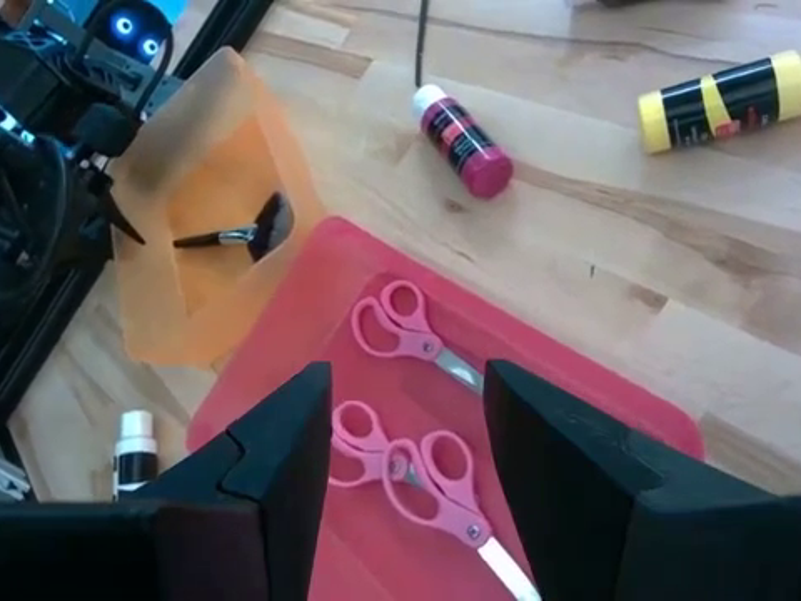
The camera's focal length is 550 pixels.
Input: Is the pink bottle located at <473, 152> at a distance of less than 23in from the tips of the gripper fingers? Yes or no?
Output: Yes.
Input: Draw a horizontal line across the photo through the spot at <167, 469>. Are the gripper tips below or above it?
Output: In the photo, the gripper tips are above the spot at <167, 469>.
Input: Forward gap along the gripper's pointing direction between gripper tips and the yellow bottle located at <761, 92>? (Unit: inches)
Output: About 7.8in along the axis.
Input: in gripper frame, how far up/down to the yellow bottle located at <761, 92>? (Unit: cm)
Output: Go 5.7cm up.
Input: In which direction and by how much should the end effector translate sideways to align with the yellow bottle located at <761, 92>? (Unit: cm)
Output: Around 18.9cm right.
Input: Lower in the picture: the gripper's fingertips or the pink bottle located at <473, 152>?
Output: The gripper's fingertips are lower in the picture.
